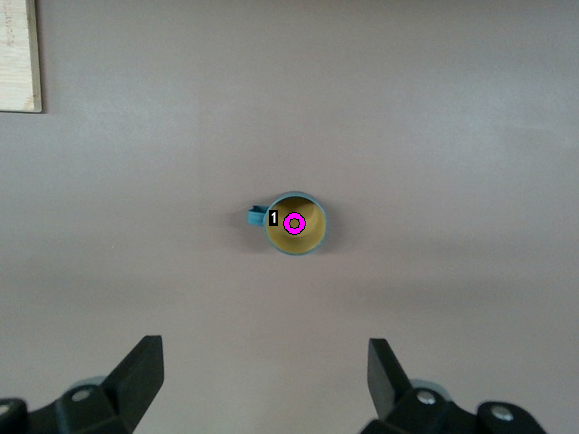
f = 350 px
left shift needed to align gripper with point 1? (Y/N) N
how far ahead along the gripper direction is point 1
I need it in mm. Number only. 384
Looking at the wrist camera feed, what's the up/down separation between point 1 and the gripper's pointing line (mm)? 7 up
